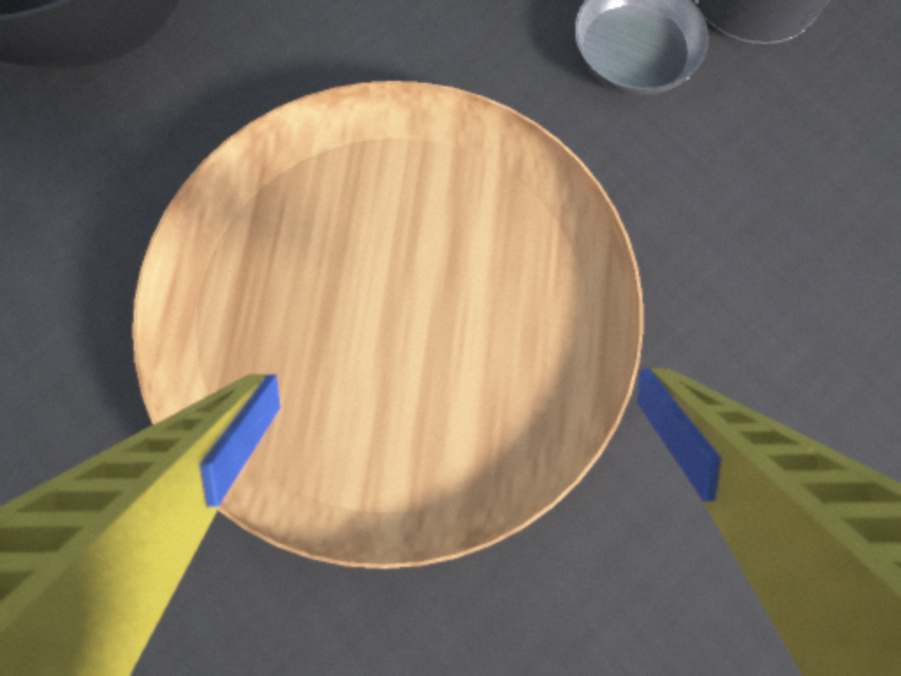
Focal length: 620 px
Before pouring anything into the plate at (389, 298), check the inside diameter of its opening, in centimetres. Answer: 16.2
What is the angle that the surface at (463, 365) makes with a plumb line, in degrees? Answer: 90
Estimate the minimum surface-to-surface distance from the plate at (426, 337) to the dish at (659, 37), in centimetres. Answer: 3.5
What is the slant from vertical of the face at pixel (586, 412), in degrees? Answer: 65
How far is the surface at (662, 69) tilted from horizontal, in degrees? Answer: 0
